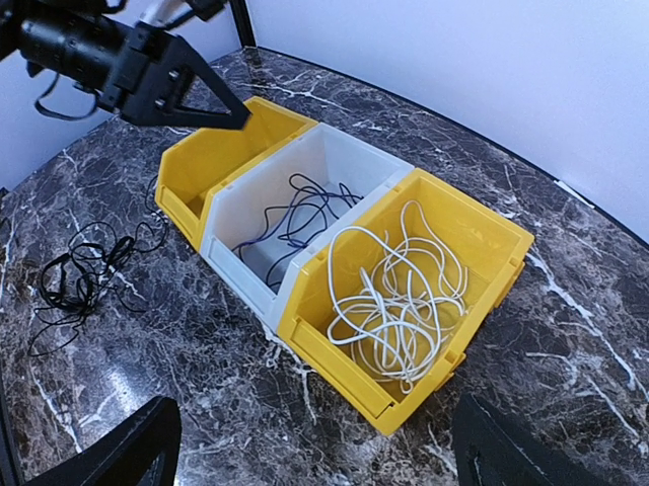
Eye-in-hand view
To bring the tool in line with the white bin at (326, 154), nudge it right.
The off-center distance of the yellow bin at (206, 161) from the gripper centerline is fourteen centimetres to the left.
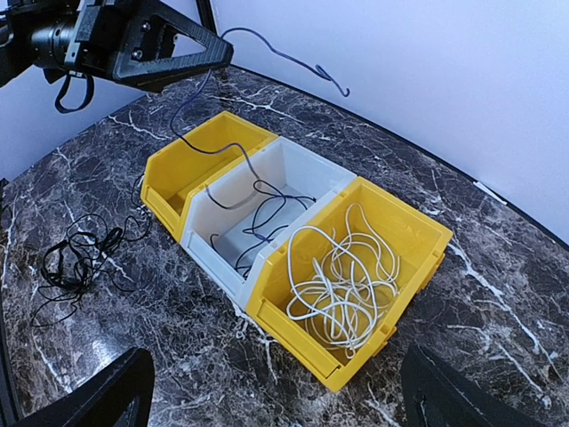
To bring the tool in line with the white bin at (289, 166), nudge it right.
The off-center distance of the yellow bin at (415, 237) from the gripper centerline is fourteen centimetres to the right.
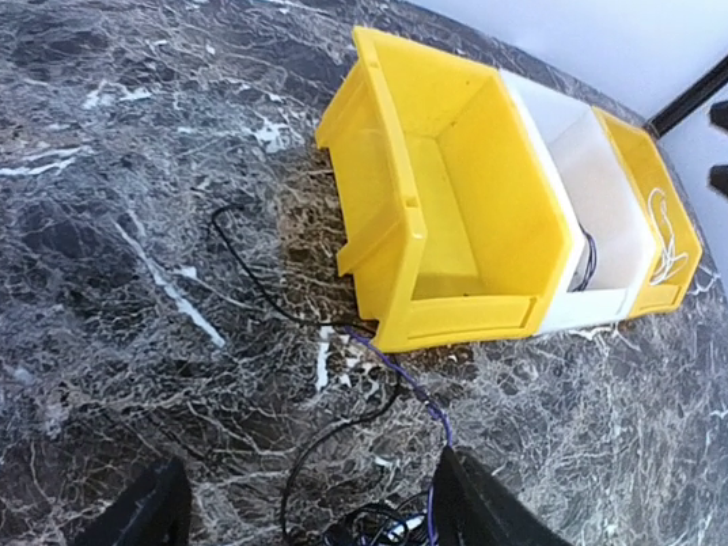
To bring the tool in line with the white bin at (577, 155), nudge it right.
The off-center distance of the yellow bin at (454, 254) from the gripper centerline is ten centimetres to the right.
